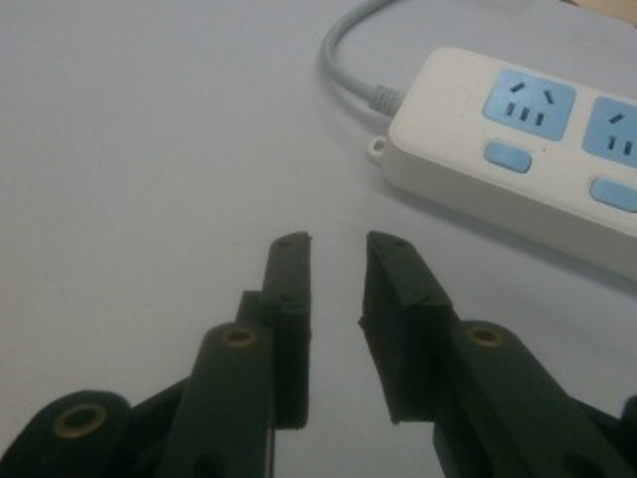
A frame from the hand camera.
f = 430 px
est. distance point (114, 243) to the white power strip at (576, 158) = 202 mm
point (468, 369) or point (124, 339) in front = Point (468, 369)
distance camera to the white power strip at (576, 158) = 179 mm
measured depth of point (353, 156) = 218 mm
